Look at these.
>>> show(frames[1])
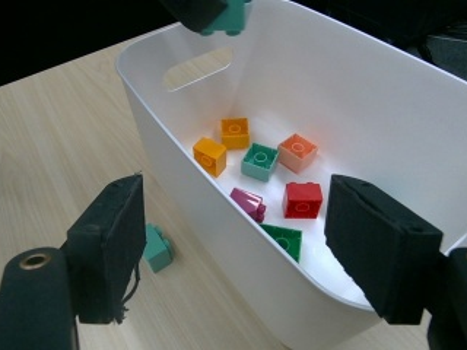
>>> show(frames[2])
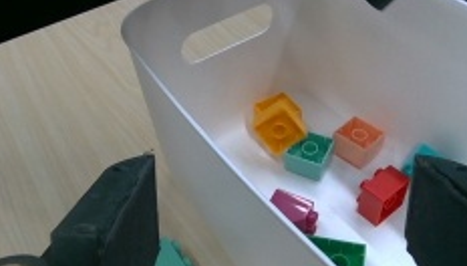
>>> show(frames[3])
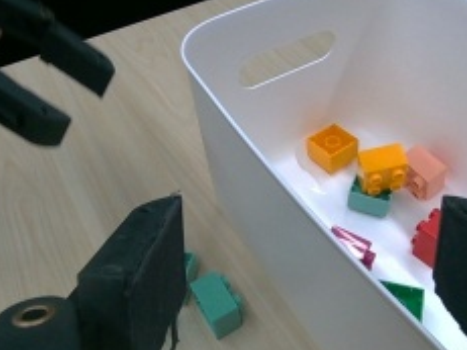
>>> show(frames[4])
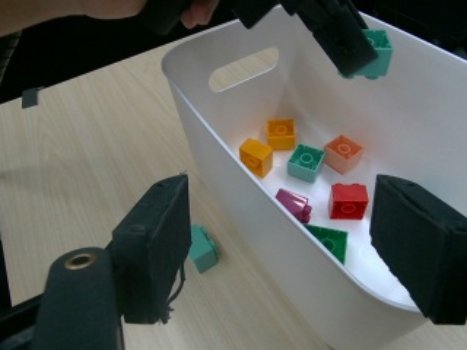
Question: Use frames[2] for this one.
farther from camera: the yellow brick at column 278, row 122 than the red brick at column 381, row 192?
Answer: Yes.

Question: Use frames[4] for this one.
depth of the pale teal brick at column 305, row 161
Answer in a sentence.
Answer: The pale teal brick at column 305, row 161 appears at a camera distance of 13.4 inches.

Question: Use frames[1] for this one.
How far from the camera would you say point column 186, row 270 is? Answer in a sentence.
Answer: The camera is separated from point column 186, row 270 by 11.3 inches.

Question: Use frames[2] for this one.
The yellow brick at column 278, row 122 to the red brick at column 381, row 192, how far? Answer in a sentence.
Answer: The direct distance between the yellow brick at column 278, row 122 and the red brick at column 381, row 192 works out to 4.2 inches.

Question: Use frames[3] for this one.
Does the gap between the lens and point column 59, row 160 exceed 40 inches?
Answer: No.

